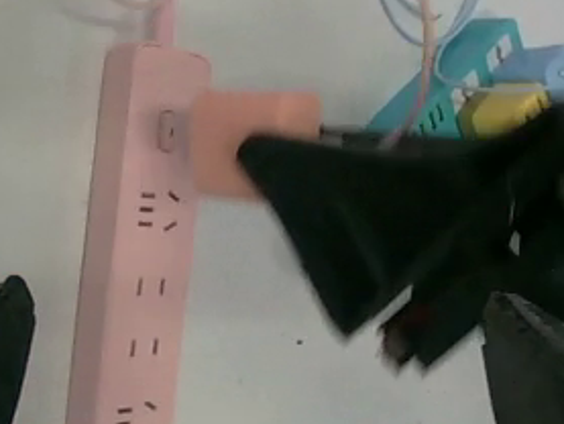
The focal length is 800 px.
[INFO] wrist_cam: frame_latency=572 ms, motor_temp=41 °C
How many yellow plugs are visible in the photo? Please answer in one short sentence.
There is one yellow plug visible.
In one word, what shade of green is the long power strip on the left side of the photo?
Pink
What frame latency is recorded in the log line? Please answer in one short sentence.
The recorded frame latency is 572 ms.
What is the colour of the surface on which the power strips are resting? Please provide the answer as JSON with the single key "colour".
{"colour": "white"}
is the pink plug seen at (227, 121) nearer to camera compared to the spot at (534, 284)
Write 1 for yes and 0 for no.
0
